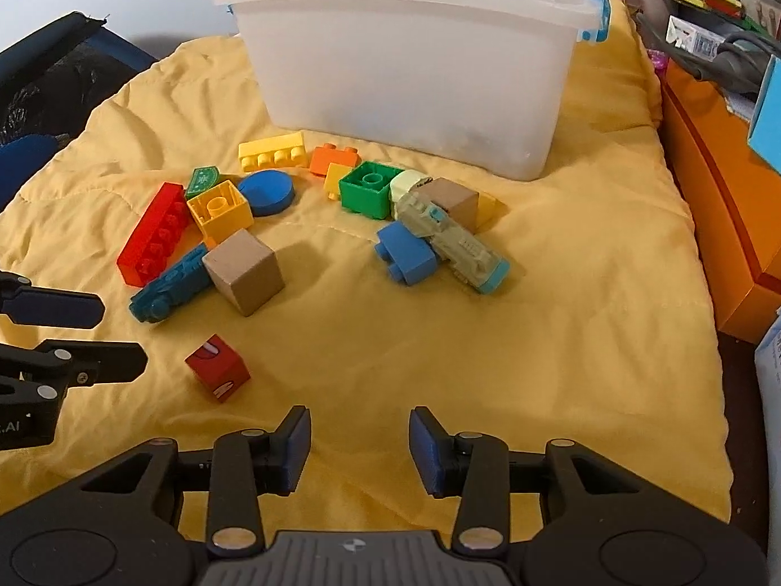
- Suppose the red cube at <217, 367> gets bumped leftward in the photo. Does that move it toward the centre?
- No.
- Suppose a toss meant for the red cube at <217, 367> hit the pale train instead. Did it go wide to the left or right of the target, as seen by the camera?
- Right.
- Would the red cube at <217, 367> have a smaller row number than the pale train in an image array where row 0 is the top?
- No.
